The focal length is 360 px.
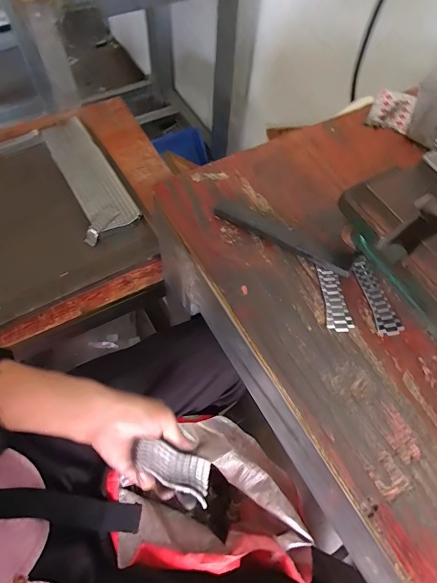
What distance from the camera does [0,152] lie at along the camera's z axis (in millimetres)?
713

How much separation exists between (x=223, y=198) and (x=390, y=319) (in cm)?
21.5

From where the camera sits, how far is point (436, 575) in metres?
0.250

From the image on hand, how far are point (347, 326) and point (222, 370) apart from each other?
209 millimetres

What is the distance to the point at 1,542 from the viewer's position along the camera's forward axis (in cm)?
33.4

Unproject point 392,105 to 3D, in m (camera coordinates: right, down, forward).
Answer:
(0.244, -0.260, 0.501)

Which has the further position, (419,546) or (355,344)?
(355,344)

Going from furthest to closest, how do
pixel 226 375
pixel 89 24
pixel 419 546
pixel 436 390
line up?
pixel 89 24 → pixel 226 375 → pixel 436 390 → pixel 419 546

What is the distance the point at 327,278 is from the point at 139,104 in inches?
58.52

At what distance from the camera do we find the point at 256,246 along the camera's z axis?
377 mm

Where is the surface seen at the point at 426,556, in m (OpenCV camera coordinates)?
(0.148, 0.188, 0.254)

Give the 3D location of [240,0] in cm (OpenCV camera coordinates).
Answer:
(5.0, -66.5, 81.7)

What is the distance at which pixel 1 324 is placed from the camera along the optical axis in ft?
1.768

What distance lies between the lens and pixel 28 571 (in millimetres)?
334

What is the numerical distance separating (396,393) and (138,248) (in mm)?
442

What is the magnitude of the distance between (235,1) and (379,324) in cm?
84.9

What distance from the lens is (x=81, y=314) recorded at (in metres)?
0.572

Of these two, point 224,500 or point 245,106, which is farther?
point 245,106

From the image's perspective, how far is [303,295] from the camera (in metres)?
0.351

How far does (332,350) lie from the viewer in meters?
0.325

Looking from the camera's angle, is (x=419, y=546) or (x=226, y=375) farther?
(x=226, y=375)

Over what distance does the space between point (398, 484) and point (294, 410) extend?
0.304 ft

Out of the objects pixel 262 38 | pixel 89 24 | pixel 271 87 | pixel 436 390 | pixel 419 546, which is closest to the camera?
pixel 419 546
